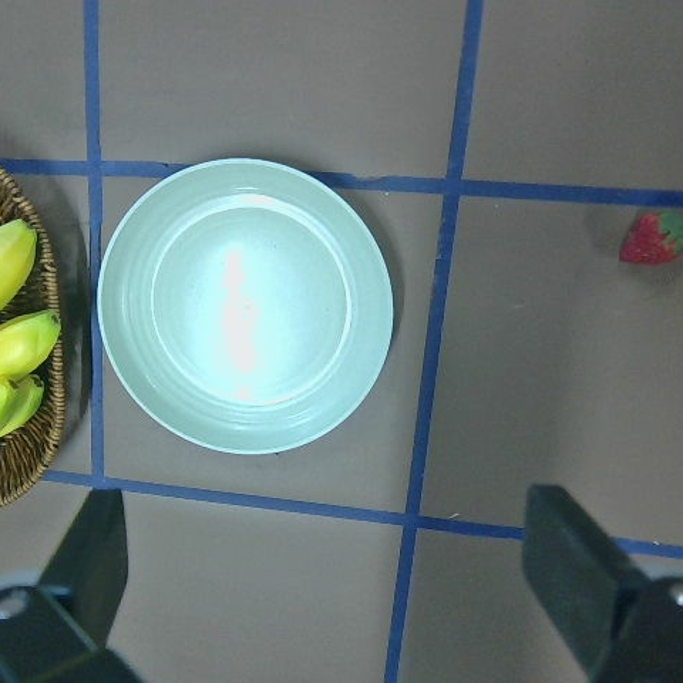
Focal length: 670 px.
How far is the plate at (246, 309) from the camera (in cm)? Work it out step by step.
True size ≈ 19.4 cm
Edge pixels: (98, 305), (392, 305)
Apparent size = 392 − 98 = 294 px
Depth = focal length × true size / apparent size = 670 × 19.4 / 294 = 44.2 cm
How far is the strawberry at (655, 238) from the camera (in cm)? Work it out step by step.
True size ≈ 3.0 cm
Edge pixels: (655, 212), (655, 263)
Apparent size = 263 − 212 = 51 px
Depth = focal length × true size / apparent size = 670 × 3.0 / 51 = 39.4 cm
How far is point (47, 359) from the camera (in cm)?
44.9
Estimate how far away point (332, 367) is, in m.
0.45
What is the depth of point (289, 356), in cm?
45.4
